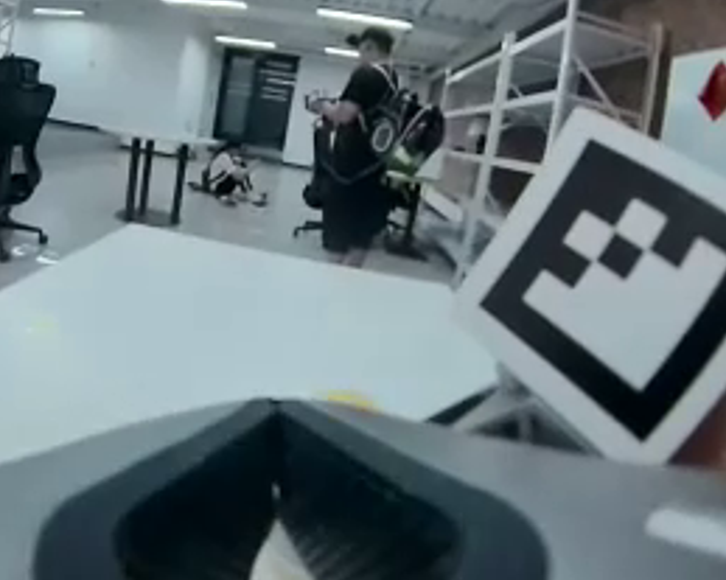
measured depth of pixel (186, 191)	3.91 m
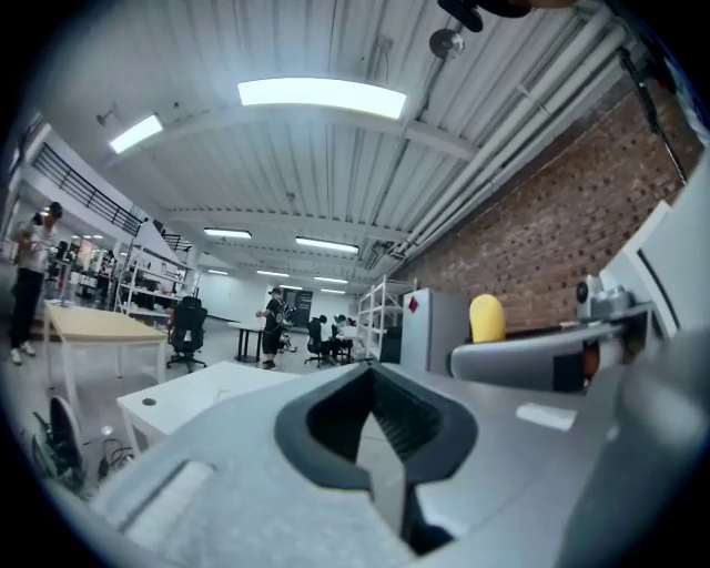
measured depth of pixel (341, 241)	3.45 m
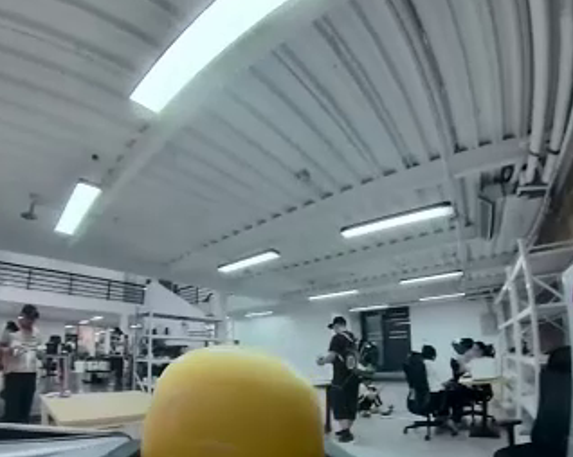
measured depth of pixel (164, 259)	4.42 m
